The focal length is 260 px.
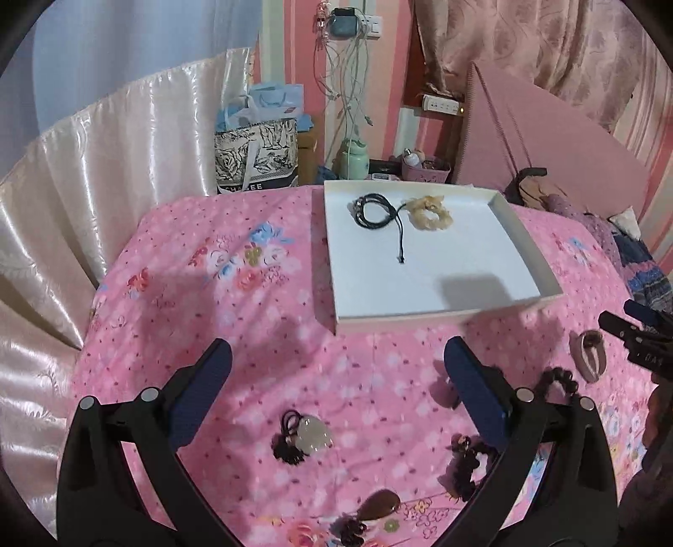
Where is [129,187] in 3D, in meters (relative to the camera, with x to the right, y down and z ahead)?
(-0.347, -0.136, 0.320)

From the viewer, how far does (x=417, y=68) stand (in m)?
0.702

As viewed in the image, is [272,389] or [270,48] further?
[270,48]

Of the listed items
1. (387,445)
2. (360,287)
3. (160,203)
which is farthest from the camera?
(160,203)

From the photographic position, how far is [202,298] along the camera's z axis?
0.264m

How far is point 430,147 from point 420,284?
0.899 meters

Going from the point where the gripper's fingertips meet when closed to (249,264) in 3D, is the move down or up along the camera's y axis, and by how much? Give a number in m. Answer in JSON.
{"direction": "up", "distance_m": 0.039}

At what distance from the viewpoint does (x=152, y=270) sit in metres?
0.286

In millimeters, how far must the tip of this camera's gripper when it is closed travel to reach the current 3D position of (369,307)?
155

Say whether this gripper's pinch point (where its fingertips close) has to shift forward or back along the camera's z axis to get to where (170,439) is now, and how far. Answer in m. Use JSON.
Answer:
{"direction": "back", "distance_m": 0.078}

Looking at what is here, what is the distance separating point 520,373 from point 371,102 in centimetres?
95.3

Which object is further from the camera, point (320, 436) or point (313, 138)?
point (313, 138)

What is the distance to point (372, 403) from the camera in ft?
0.704

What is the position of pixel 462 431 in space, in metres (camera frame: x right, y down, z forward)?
(0.120, 0.156, 0.191)

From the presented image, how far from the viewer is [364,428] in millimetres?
199

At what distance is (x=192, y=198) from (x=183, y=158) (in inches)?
3.45

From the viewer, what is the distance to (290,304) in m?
0.278

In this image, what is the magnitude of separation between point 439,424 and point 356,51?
3.315ft

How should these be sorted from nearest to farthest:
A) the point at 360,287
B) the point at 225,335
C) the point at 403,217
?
the point at 225,335
the point at 360,287
the point at 403,217

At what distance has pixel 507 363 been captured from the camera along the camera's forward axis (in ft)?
0.773

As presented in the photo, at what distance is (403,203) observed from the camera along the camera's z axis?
401mm

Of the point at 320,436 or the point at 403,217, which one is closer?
the point at 320,436

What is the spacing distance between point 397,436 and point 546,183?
1.197 m

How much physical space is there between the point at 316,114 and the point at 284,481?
1.034 meters

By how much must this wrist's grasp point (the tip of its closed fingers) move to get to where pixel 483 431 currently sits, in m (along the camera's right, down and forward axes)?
(0.050, 0.020, -0.066)

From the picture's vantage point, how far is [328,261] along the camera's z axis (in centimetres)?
31.9

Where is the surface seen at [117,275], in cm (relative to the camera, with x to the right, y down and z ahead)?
(-31.2, 1.1, 27.4)
